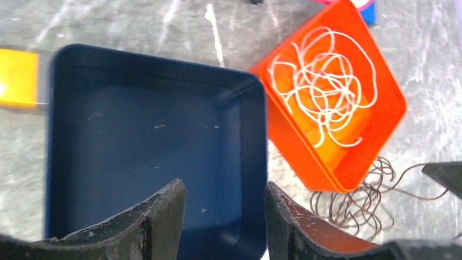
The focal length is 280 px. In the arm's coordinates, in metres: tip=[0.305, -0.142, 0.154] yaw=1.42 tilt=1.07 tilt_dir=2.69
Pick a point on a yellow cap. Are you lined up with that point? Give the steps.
Yellow cap: pixel (2, 68)
Where the gripper would land if lowered vertically: (160, 182)
Error right in the picture ≈ -0.127 m
Error up in the picture ≈ 0.084 m
Picture right, in the arm's axes = (cos(yaw), sin(yaw)) = (cos(1.42), sin(1.42)) = (0.150, 0.989)
Picture up, in the arm's axes = (-sin(yaw), cos(yaw)) = (-0.989, 0.150)
Move = error right × picture right + error up × picture up = -0.127 × (0.150, 0.989) + 0.084 × (-0.989, 0.150) = (-0.102, -0.113) m
Goal = tip + move = (0.305, -0.142) + (-0.102, -0.113) = (0.203, -0.255) m
Length of the move = √((-0.102)² + (-0.113)²) = 0.152 m
Lined up (within 0.02 m)? 0.152 ≥ 0.02, so no
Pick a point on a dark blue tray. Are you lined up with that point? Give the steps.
Dark blue tray: pixel (157, 119)
Where the gripper would land if lowered vertically: (160, 182)
Error right in the picture ≈ -0.006 m
Error up in the picture ≈ 0.063 m
Picture right, in the arm's axes = (cos(yaw), sin(yaw)) = (cos(1.42), sin(1.42)) = (0.150, 0.989)
Picture up, in the arm's axes = (-sin(yaw), cos(yaw)) = (-0.989, 0.150)
Move = error right × picture right + error up × picture up = -0.006 × (0.150, 0.989) + 0.063 × (-0.989, 0.150) = (-0.063, 0.004) m
Goal = tip + move = (0.305, -0.142) + (-0.063, 0.004) = (0.242, -0.138) m
Length of the move = √((-0.063)² + 0.004²) = 0.063 m
Lined up (within 0.02 m)? 0.063 ≥ 0.02, so no
